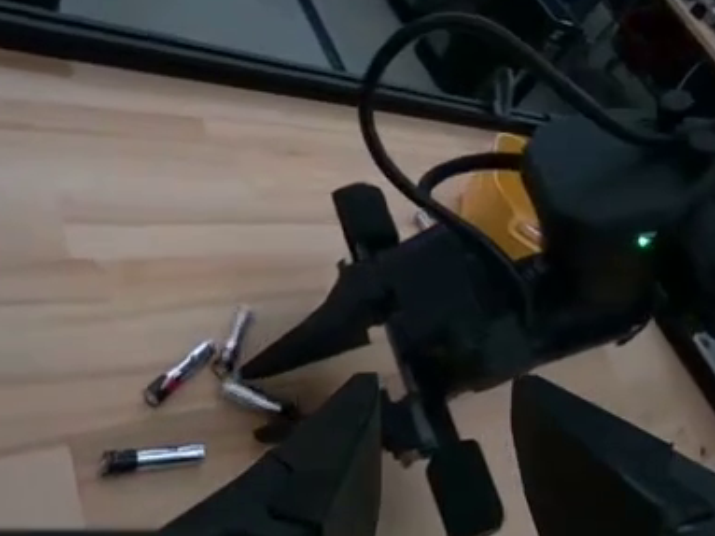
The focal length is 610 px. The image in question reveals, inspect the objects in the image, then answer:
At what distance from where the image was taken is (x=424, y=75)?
2546 millimetres

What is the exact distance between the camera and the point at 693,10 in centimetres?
238.9

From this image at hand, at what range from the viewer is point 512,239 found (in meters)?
0.472

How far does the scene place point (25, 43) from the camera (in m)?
0.382

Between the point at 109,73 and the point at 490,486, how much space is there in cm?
34.8

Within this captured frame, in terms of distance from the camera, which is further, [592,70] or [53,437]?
[592,70]

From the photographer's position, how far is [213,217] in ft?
1.247

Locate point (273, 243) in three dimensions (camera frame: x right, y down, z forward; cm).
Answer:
(-5.3, -1.5, 39.2)

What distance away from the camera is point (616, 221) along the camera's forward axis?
0.714ft

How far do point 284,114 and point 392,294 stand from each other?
254mm

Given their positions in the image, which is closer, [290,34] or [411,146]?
[411,146]

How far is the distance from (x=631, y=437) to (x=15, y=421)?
260 mm

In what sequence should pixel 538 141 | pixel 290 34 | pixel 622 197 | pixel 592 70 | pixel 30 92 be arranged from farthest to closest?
pixel 592 70, pixel 290 34, pixel 30 92, pixel 538 141, pixel 622 197

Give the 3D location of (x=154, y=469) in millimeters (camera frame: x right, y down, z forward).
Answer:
(-91, 91, 272)

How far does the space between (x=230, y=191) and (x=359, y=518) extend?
0.344 meters

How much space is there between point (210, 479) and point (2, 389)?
0.317 feet

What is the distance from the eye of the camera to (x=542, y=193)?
0.756ft

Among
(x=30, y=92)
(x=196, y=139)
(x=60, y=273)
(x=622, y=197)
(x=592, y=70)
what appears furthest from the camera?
(x=592, y=70)

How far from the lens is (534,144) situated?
24.0 centimetres

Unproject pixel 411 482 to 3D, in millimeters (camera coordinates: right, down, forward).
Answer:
(31, 121, 334)

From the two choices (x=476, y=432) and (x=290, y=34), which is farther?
(x=290, y=34)

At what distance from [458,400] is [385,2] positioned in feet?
8.864

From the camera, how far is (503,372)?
10.49 inches
